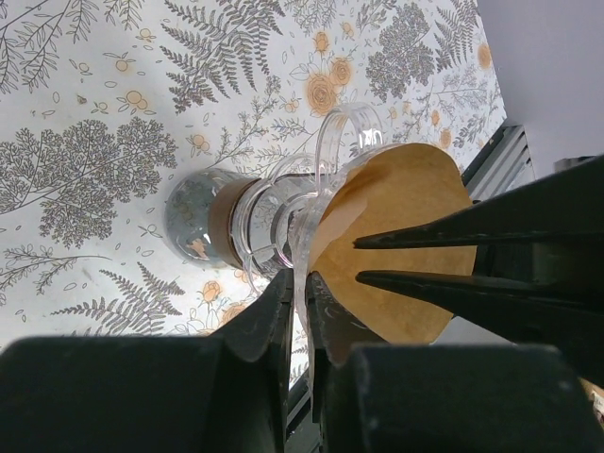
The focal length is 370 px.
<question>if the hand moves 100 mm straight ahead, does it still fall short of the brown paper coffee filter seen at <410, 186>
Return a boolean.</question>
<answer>false</answer>
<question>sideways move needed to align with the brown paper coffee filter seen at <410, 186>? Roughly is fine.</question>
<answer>55 mm to the right</answer>
